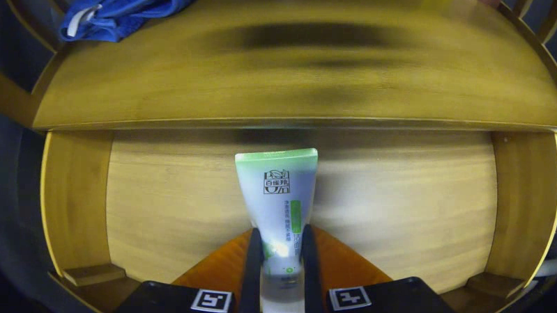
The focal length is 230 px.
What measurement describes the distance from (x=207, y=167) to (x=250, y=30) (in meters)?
0.145

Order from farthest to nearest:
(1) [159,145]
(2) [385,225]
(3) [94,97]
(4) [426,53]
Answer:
(1) [159,145], (2) [385,225], (3) [94,97], (4) [426,53]

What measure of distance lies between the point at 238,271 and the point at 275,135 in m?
0.143

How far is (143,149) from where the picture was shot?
22.2cm

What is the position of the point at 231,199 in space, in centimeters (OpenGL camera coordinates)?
(-4.2, -4.4, -19.8)

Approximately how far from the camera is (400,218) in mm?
175

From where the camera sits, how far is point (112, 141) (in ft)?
0.757

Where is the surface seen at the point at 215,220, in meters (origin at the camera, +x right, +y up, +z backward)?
(-0.057, -0.068, -0.195)

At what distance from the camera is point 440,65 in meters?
0.088

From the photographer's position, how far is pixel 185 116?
0.098m

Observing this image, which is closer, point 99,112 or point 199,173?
point 99,112

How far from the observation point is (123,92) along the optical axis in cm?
10.9

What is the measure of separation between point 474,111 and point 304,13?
112 millimetres

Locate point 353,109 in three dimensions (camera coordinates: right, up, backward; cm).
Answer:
(3.1, 2.2, -8.9)

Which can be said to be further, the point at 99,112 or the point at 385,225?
the point at 385,225

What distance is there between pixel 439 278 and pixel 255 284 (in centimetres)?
20.6

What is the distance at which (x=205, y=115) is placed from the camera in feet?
0.317

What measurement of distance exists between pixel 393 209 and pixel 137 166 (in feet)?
0.856

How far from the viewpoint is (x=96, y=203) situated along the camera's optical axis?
20.4 cm

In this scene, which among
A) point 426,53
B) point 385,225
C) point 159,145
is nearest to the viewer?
point 426,53

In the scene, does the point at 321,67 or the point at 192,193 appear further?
the point at 192,193

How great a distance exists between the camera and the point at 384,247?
0.562ft

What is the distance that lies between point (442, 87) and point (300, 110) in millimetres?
73
